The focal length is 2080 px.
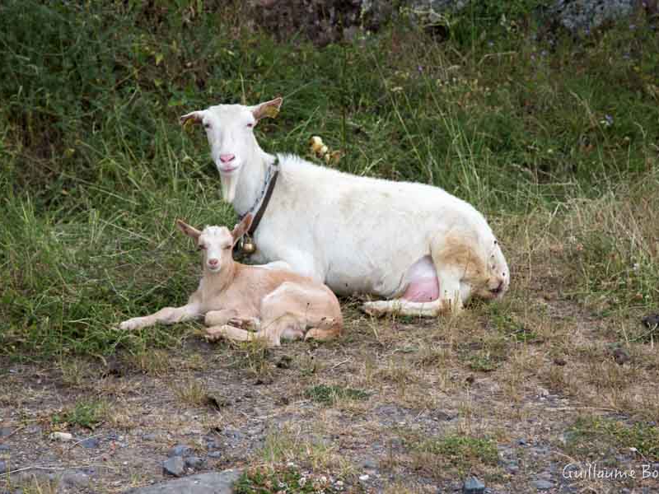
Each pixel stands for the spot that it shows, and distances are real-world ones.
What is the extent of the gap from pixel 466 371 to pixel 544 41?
9.59m

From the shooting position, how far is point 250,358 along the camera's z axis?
11343 mm

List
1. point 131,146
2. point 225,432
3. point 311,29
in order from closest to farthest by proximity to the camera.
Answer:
point 225,432 → point 131,146 → point 311,29

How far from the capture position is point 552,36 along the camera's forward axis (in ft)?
67.9

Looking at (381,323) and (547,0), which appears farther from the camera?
(547,0)

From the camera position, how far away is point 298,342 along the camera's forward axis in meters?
12.0

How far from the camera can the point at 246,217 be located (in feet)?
40.5

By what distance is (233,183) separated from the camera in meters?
13.3

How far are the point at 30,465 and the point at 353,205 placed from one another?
504cm

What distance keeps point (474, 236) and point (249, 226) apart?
156 cm

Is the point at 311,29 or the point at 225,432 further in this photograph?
the point at 311,29

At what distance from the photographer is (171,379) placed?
35.8 feet

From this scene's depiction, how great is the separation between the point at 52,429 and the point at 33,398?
92 centimetres

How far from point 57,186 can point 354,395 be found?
6454 millimetres

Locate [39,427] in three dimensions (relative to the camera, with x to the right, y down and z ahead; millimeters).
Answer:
(-1352, 844, 9710)

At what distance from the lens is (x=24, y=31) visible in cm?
1684

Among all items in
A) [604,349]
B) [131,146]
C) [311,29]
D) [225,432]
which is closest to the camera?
[225,432]

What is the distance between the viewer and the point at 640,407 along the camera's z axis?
10.1m

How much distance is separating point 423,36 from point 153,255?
21.9ft

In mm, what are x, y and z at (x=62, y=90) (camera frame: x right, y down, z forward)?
(-2165, -1265, 16842)

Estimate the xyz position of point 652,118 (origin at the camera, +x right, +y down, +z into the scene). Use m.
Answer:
(2.94, -1.17, 18.92)

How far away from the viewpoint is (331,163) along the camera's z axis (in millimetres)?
17078

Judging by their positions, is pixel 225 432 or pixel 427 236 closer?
pixel 225 432
